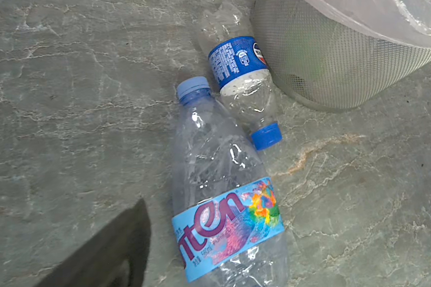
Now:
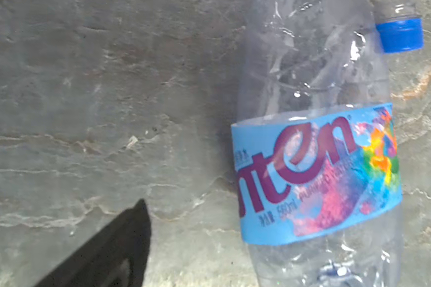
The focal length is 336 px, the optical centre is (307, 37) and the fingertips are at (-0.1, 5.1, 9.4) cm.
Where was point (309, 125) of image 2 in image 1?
[212, 202]
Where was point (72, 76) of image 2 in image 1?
[77, 222]
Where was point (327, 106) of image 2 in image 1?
[223, 189]
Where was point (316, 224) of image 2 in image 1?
[224, 254]
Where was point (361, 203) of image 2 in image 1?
[251, 237]
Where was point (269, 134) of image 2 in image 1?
[190, 214]
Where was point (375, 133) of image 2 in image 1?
[255, 196]
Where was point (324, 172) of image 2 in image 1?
[226, 226]
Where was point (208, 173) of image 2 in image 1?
[166, 258]
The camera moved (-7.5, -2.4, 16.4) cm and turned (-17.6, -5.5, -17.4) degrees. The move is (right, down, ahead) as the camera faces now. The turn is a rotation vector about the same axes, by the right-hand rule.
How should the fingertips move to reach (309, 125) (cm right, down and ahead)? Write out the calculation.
In image 1: (212, 202)
Lens distortion: small
Corrected for the turn = (212, 202) rotated by (17.6, 5.5, 17.4) degrees = (227, 60)
Shift in x = 227 - 309 = -82 px
Pixels from centre = 227 - 307 = -80 px
Depth = (focal length × move right - pixels from centre × move ahead) / shift = (336 × (-7.5) - (-80) × 16.4) / (-82) = (-2520 - (-1312)) / (-82) = -1208 / (-82) = 14.7 cm
Right of the camera ≈ 0.1 cm
Down from the camera ≈ 3.6 cm
Offset = (right, down, depth) - fingertips = (0.1, 3.6, 14.7) - (-0.1, 5.1, 9.4) = (0.2, -1.5, 5.3) cm
Is that point where the fingertips would close? no
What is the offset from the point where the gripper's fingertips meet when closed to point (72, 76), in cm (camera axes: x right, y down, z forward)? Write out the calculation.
In image 1: (77, 222)
Lens distortion: small
Corrected for the turn = (77, 222) rotated by (17.6, 5.5, 17.4) degrees = (113, 39)
Shift in x = 113 - 72 = 41 px
Pixels from centre = 113 - 307 = -194 px
Depth = (focal length × move right - pixels from centre × move ahead) / shift = (336 × (-7.5) - (-194) × 16.4) / 41 = (-2520 - (-3181.6)) / 41 = 661.6 / 41 = 16.1 cm
Right of the camera ≈ -11.3 cm
Down from the camera ≈ 1.7 cm
Offset = (right, down, depth) - fingertips = (-11.3, 1.7, 16.1) - (-0.1, 5.1, 9.4) = (-11.2, -3.4, 6.7) cm
Is that point where the fingertips would close? no
